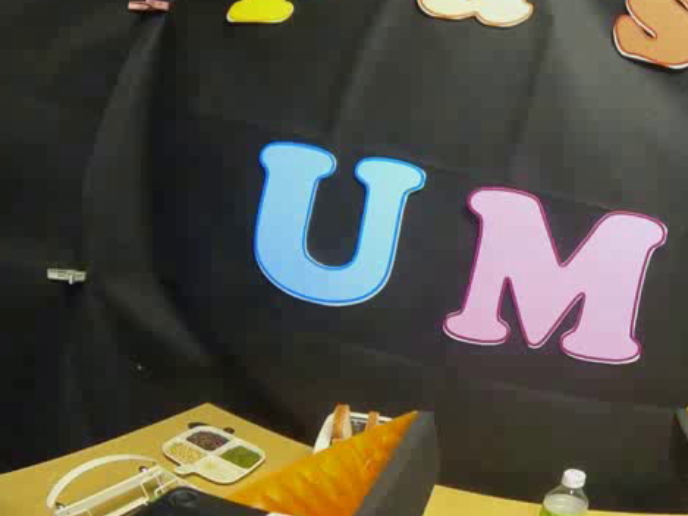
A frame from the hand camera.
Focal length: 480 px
camera-to-point at column 486, row 13 distance: 30.4 inches
depth of the point at column 257, row 364: 37.8 inches
the point at column 192, row 119 vs the point at column 495, row 499 nearer: The point at column 495, row 499
